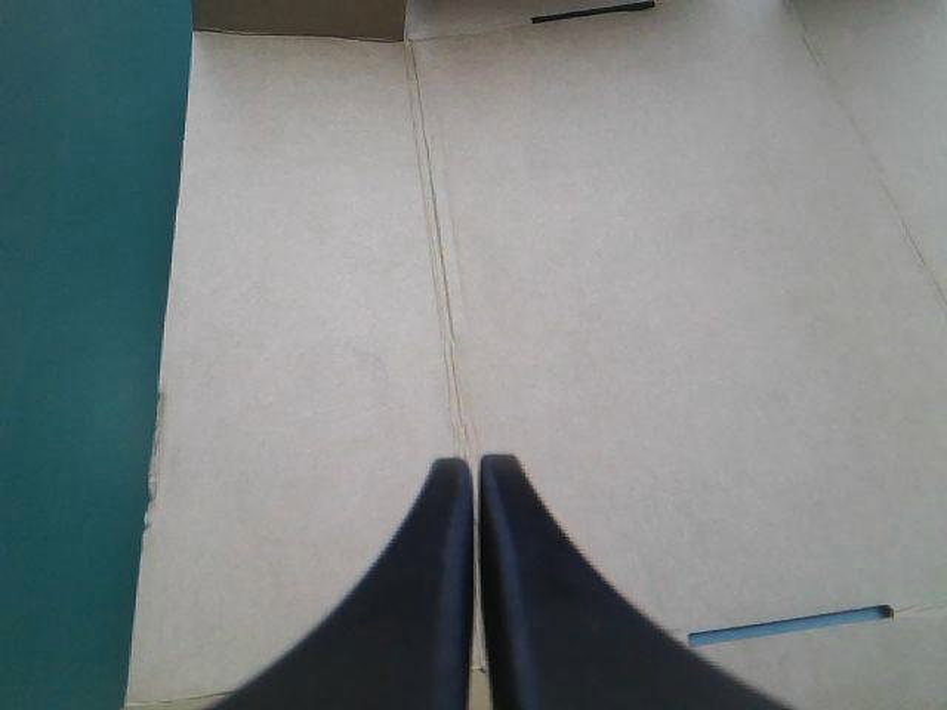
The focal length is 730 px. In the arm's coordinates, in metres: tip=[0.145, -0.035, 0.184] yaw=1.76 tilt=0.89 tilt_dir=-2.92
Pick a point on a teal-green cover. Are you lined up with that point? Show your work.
Teal-green cover: at (93, 70)
Going straight down, the gripper lands at: (495, 620)
Error right in the image: about -0.179 m
Error up in the image: about 0.247 m
Image right, in the arm's axes = (cos(yaw), sin(yaw)) = (cos(1.76), sin(1.76)) = (-0.188, 0.982)
Image up, in the arm's axes = (-sin(yaw), cos(yaw)) = (-0.982, -0.188)
Move = error right * image right + error up * image up = -0.179 * (-0.188, 0.982) + 0.247 * (-0.982, -0.188) = (-0.209, -0.222) m
Target = tip + move = (0.145, -0.035) + (-0.209, -0.222) = (-0.064, -0.257) m
Distance to move = sqrt((-0.209)^2 + (-0.222)^2) = 0.305 m
Lined up (within 0.02 m)? 0.305 >= 0.02, so no
